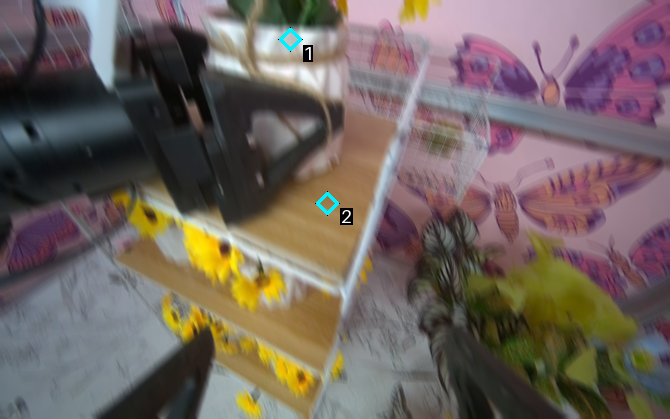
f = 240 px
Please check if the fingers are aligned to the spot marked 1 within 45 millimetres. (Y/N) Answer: N
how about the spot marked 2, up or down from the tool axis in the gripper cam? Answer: up
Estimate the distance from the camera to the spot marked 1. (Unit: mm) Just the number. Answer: 108
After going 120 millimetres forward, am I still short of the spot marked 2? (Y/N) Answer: N
